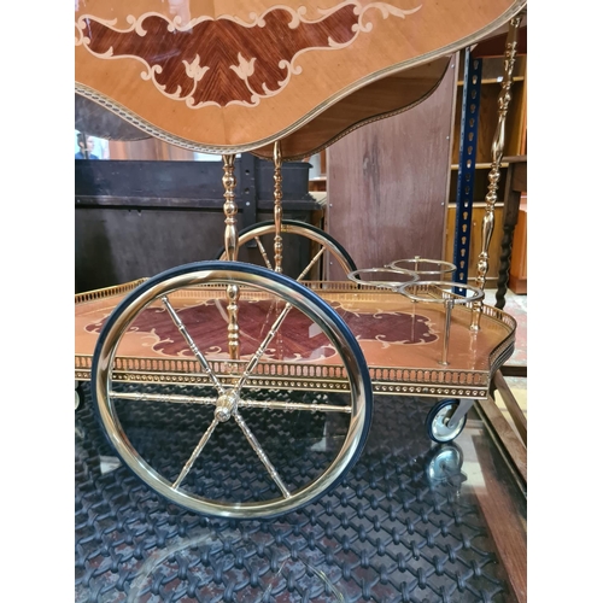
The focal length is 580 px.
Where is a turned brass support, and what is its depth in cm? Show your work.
Location: (496, 163)
Endpoints: (474, 329), (515, 16)
Apparent size = √((515 − 474)² + (329 − 16)²) = 316 px
True size ≈ 42.8 cm
Distance from the camera = focal length × true size / apparent size = 580 × 42.8 / 316 = 78.6 cm
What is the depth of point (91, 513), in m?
0.725
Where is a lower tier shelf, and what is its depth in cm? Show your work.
Location: (299, 343)
Endpoints: (75, 332), (513, 350)
Apparent size = √((513 − 75)² + (350 − 332)²) = 438 px
True size ≈ 61.0 cm
Distance from the camera = focal length × true size / apparent size = 580 × 61.0 / 438 = 80.8 cm
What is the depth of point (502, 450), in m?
0.825
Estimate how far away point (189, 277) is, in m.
0.645
